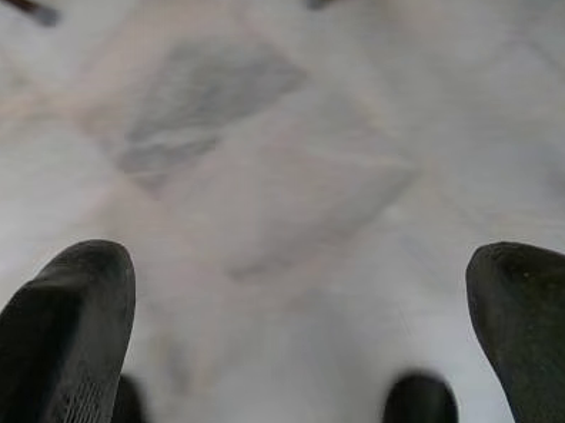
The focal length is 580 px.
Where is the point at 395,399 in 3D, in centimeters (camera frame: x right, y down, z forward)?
(11.7, 19.7, 61.8)

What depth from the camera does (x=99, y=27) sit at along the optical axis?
0.82 meters

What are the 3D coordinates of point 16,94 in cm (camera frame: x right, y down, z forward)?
(-38.6, -17.0, 80.3)

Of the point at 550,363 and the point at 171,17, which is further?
the point at 171,17

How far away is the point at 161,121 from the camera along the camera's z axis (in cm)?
77.1

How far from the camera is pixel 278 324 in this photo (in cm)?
66.0

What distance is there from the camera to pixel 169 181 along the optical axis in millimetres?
737

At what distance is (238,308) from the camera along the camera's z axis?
670 mm

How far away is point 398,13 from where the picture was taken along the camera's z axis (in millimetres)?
827

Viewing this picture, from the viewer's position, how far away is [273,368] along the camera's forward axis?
64.9 centimetres

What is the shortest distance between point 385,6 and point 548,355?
32.06 inches

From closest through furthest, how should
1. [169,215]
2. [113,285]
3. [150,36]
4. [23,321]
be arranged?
[23,321] < [113,285] < [169,215] < [150,36]

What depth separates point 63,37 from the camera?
81.8 centimetres

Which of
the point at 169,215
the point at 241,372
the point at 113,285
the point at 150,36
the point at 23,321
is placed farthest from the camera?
the point at 150,36

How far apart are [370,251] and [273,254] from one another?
111mm

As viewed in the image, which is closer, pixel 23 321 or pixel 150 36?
pixel 23 321

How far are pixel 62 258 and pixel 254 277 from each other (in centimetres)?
59.6

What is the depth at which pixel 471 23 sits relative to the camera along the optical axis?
2.773 feet

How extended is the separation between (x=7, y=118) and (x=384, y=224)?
21.47 inches

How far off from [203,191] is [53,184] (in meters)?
0.22

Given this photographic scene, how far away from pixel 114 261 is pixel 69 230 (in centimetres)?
70.6

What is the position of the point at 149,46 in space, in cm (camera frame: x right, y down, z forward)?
(-18.9, -23.5, 80.5)

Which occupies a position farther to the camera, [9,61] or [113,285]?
[9,61]
